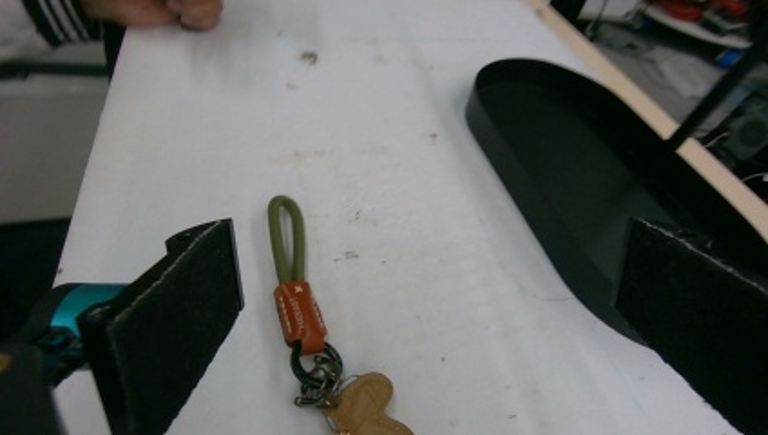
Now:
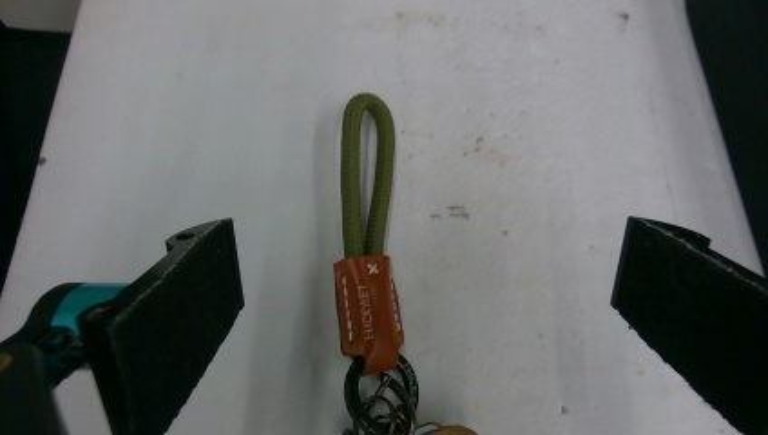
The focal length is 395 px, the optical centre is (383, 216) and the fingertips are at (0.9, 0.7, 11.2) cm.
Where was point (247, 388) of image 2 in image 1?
[222, 387]
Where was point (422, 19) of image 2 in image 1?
[311, 153]
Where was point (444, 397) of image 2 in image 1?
[362, 366]
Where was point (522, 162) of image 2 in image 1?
[387, 220]
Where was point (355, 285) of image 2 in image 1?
[288, 299]
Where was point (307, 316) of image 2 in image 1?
[259, 334]
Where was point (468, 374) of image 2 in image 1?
[375, 348]
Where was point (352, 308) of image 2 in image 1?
[288, 313]
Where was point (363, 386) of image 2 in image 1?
[304, 364]
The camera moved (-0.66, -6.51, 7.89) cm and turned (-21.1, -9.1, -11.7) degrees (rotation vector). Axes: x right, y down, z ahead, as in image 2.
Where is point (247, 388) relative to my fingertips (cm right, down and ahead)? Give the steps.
Same point in image 1: (222, 387)
Lens distortion: small
Corrected for the turn = (222, 387) rotated by (21.1, 9.1, 11.7) degrees = (286, 203)
Shift in y = 203 - 388 = -185 px
Pixels from centre = 203 - 216 = -13 px
Depth = (focal length · move down - pixels from centre · move ahead) / shift = (395 · (-6.51) - (-13) · 7.89) / (-185) = (-2571.45 - (-102.57)) / (-185) = -2468.88 / (-185) = 13.3 cm
Right of the camera = (x - centre x) · depth / focal length = (247 - 383) · 13.3 / 395 = -4.6 cm
Down from the camera = (y - centre y) · depth / focal length = (388 - 216) · 13.3 / 395 = 5.8 cm
From the fingertips = (right, down, depth) - fingertips = (-4.6, 5.8, 13.3) - (0.9, 0.7, 11.2) = (-5.5, 5.1, 2.1) cm
Would the fingertips close on that exact spot? no
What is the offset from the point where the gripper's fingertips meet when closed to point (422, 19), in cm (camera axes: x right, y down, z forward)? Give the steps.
Same point in image 1: (311, 153)
Lens distortion: small
Corrected for the turn = (311, 153) rotated by (21.1, 9.1, 11.7) degrees = (401, -20)
Shift in y = -20 - 19 = -39 px
Pixels from centre = -20 - 216 = -236 px
Depth = (focal length · move down - pixels from centre · move ahead) / shift = (395 · (-6.51) - (-236) · 7.89) / (-39) = (-2571.45 - (-1862.04)) / (-39) = -709.41 / (-39) = 18.2 cm
Right of the camera = (x - centre x) · depth / focal length = (422 - 383) · 18.2 / 395 = 1.8 cm
Down from the camera = (y - centre y) · depth / focal length = (19 - 216) · 18.2 / 395 = -9.1 cm
From the fingertips = (right, down, depth) - fingertips = (1.8, -9.1, 18.2) - (0.9, 0.7, 11.2) = (0.9, -9.8, 7.0) cm
Would the fingertips close on that exact spot? no
